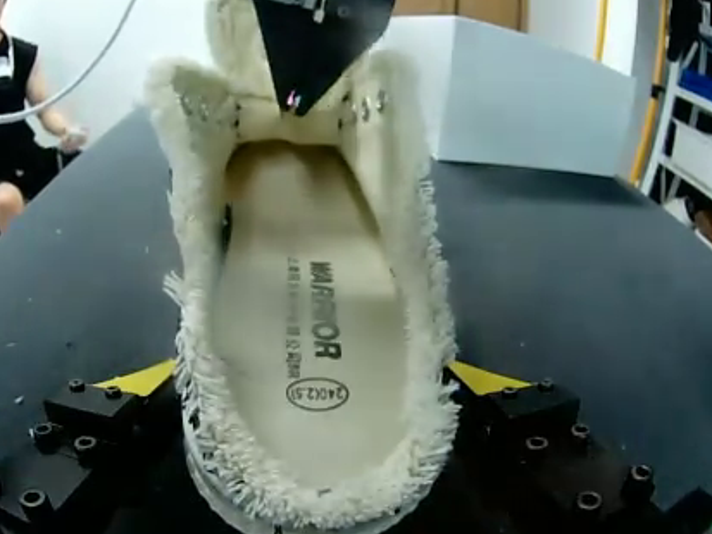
Let me know how far beyond point 254,407 point 135,116 sits along the viewing direction.
=> 33 cm
Let me know how far beyond point 300,419 the insole at 314,295 sits along the viewing direction.
=> 4 cm
Let me know how far beyond point 240,498 point 345,314 sits along the viewing direction.
=> 6 cm
Estimate the camera's range to point 437,267.
=> 10 cm
What's the camera's distance to point 490,524?
=> 9 cm
